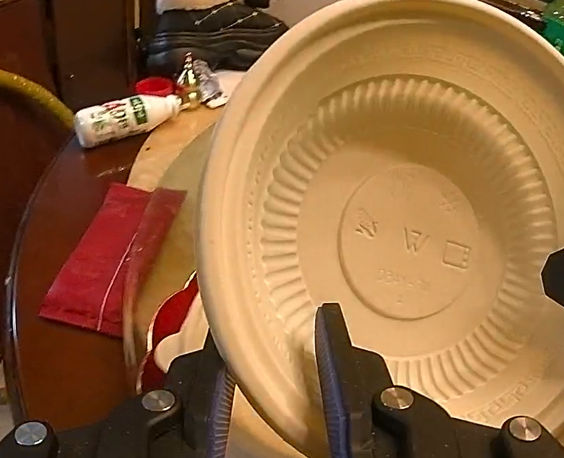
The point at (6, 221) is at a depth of 42.8 inches.
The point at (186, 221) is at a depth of 16.4 inches.
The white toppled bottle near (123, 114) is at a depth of 19.9 inches.
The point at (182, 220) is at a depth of 16.4 inches.
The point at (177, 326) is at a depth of 9.1 inches.
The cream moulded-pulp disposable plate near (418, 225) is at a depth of 5.8 inches.
